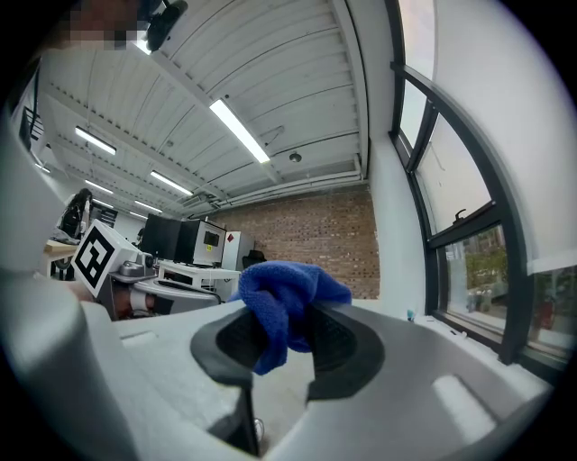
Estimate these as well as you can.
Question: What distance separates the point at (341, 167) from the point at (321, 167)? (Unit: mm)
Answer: They're about 413 millimeters apart.

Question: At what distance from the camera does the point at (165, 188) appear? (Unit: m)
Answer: Looks like 3.301 meters.

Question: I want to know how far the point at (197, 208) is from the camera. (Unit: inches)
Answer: Maybe 163.5 inches.

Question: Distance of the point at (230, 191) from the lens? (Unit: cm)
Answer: The depth is 374.5 centimeters.

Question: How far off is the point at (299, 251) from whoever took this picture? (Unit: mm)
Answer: The point at (299, 251) sits about 2709 millimeters away.

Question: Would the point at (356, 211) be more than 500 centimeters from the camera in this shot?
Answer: No.

